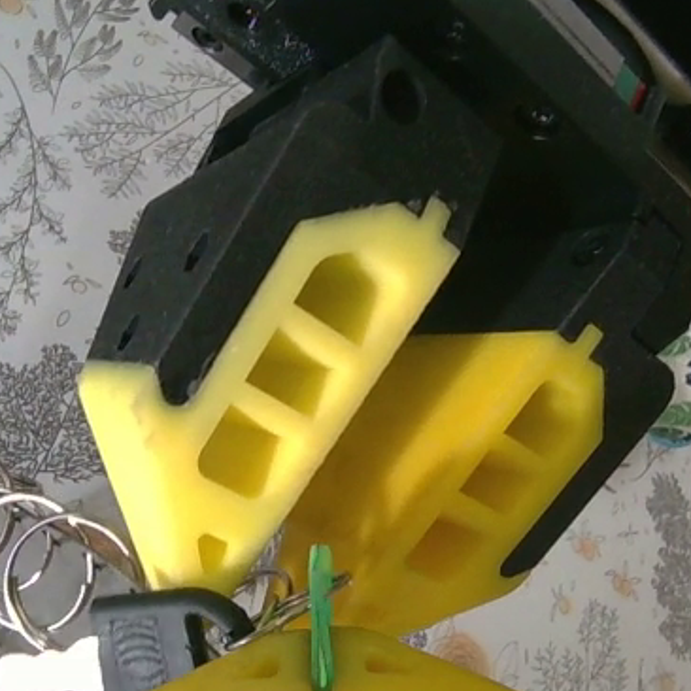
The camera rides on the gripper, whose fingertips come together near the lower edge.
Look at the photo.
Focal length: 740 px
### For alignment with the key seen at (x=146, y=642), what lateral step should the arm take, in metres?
left 0.023

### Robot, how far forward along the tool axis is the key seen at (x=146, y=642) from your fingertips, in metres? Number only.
0.006

